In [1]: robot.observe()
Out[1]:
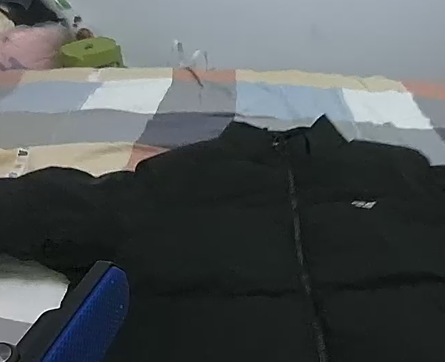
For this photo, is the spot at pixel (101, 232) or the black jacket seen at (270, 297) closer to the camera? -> That would be the black jacket seen at (270, 297).
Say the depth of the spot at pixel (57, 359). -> The depth is 8.1 centimeters.
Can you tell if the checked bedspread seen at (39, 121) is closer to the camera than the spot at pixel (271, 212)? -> nope
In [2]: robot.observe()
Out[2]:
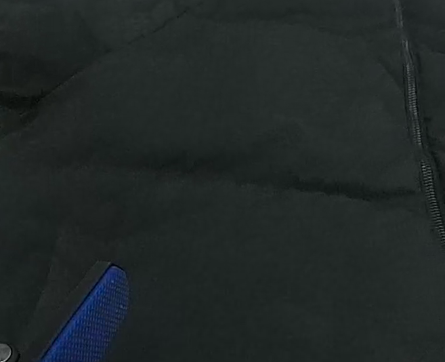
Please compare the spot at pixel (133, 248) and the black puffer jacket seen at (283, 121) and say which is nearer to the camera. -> The spot at pixel (133, 248) is closer.
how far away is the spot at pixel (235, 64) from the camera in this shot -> The depth is 27.4 centimeters.
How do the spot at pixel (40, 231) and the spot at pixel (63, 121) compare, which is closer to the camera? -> It looks like the spot at pixel (40, 231) is nearer.
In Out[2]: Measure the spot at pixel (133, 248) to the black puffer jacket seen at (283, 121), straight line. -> Estimated: 11.3 centimeters.
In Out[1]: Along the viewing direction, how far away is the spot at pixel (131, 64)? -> About 201.8 centimeters.
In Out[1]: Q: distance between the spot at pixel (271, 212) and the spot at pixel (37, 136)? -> About 53.0 centimeters.
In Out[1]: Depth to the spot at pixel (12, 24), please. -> The spot at pixel (12, 24) sits about 162.8 centimeters away.
